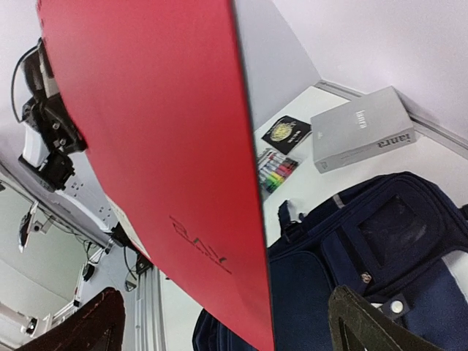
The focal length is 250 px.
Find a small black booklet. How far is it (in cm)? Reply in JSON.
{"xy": [288, 131], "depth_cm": 68.9}
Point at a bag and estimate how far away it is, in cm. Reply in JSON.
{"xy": [377, 239], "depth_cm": 29.8}
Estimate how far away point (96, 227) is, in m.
0.899
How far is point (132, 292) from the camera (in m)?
0.647
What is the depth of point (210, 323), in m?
0.376
